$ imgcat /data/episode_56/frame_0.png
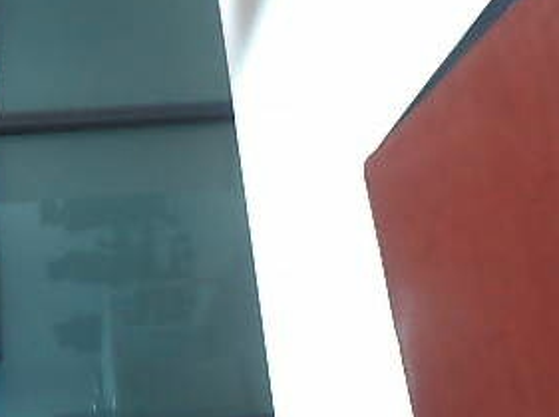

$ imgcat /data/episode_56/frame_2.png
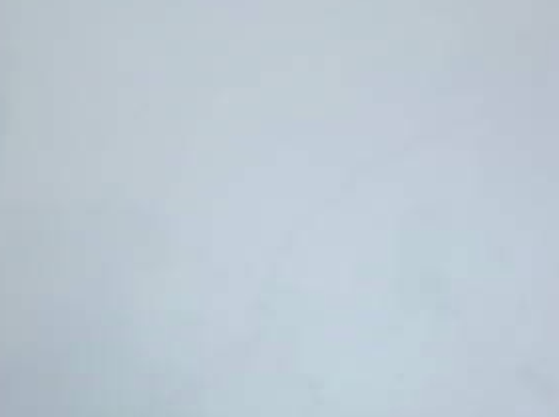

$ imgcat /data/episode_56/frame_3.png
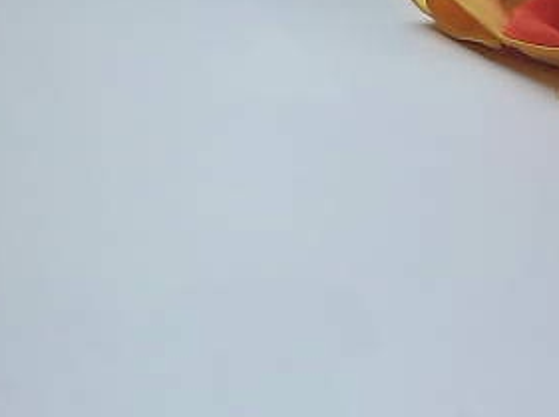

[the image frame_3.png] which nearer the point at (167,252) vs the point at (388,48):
the point at (167,252)
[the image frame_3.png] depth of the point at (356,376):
1.1 ft
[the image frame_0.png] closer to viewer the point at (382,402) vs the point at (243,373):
the point at (382,402)
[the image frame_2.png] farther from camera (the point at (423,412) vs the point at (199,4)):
the point at (199,4)
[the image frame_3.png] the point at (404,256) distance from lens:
1.4 ft
